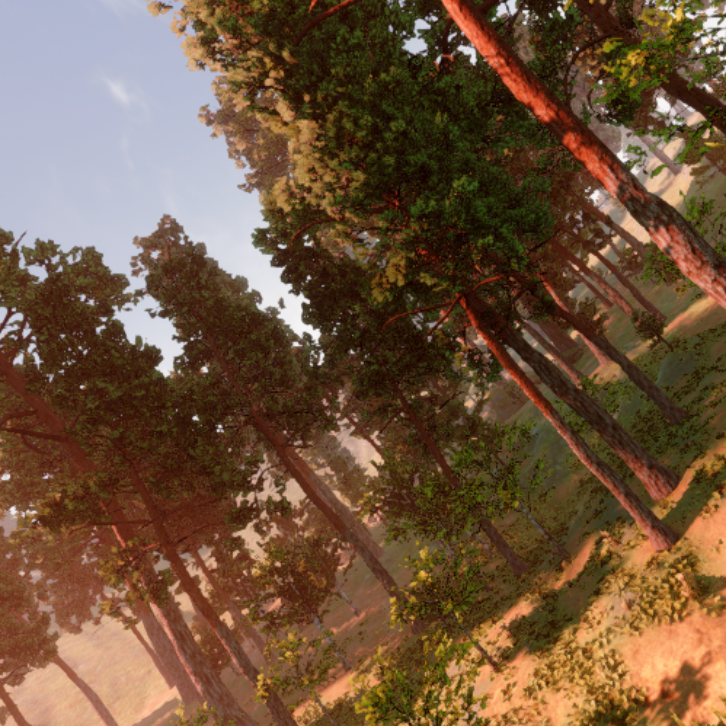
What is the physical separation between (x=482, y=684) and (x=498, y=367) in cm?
1279

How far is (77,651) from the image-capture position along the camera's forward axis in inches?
2895

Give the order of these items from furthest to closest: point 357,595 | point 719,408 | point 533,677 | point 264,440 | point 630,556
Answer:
point 357,595, point 264,440, point 719,408, point 630,556, point 533,677

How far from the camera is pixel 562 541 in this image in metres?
24.2

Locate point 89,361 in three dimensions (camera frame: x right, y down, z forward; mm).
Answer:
(-16164, -32, 28652)

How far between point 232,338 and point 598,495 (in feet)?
79.5

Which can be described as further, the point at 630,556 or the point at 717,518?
the point at 630,556

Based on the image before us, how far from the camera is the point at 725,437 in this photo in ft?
57.4

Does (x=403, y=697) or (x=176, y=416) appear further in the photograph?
(x=176, y=416)

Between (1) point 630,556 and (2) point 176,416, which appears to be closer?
(1) point 630,556

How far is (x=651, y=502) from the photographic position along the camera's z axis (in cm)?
1880

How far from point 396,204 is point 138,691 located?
2634 inches

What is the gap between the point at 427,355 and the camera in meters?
28.0

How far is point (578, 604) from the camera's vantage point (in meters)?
17.6

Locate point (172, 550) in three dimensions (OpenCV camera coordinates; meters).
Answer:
(-10.79, 10.74, 26.90)

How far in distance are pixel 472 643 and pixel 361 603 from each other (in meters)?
30.2

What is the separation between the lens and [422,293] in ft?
63.3

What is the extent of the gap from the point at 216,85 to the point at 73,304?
48183 millimetres

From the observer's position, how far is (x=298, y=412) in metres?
33.0

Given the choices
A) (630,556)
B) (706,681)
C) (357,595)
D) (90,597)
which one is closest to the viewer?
(706,681)

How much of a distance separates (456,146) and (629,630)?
655 inches

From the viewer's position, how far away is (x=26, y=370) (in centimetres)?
2808

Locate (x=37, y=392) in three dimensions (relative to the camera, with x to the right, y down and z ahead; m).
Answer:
(-18.70, 1.73, 27.92)
